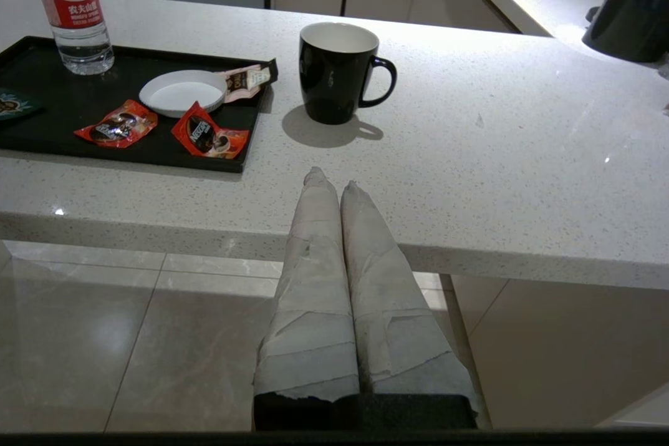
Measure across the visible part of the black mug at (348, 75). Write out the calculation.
Real span ≈ 10.2 cm
Edge pixels: (348, 24), (348, 121)
Span in the image = 121 - 24 = 97 px
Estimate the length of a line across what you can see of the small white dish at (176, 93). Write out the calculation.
Real span ≈ 9.6 cm
Edge pixels: (141, 101), (226, 84)
Span in the image = √((226 - 141)² + (101 - 84)²) = 87 px
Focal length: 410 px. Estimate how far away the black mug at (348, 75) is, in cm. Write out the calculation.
Depth = focal length · real span / span in the image = 410 · 10.2 / 97 = 43.1 cm
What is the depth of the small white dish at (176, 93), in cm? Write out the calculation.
Depth = focal length · real span / span in the image = 410 · 9.6 / 87 = 45.2 cm
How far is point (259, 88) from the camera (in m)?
0.482
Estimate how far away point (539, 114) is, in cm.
51.7
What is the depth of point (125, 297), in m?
1.224
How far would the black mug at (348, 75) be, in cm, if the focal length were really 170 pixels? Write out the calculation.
Depth = focal length · real span / span in the image = 170 · 10.2 / 97 = 17.9 cm
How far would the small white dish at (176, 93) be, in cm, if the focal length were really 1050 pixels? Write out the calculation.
Depth = focal length · real span / span in the image = 1050 · 9.6 / 87 = 115.9 cm
